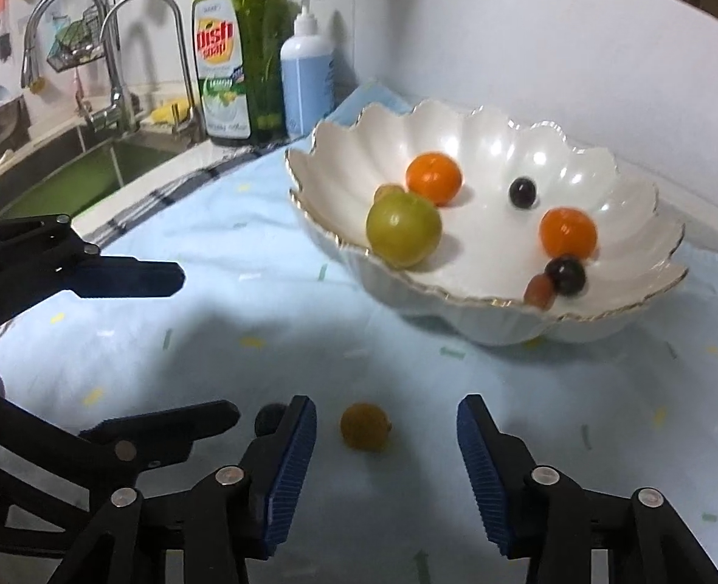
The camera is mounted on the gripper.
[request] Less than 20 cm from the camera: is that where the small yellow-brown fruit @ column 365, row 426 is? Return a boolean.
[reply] True
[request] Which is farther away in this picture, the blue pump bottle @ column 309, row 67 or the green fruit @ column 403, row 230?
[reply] blue pump bottle
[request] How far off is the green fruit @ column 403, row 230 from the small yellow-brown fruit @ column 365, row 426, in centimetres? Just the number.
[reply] 11.4
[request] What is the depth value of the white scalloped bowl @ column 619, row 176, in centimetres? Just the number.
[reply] 25.4
